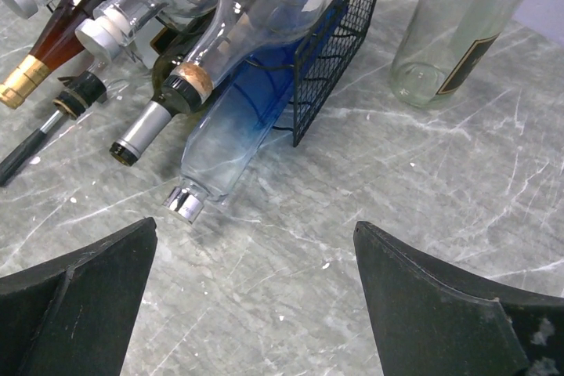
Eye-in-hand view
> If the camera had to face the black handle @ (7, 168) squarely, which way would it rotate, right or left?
left
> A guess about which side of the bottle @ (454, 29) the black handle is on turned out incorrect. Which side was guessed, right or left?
right
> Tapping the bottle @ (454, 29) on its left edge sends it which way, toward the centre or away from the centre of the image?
away from the centre
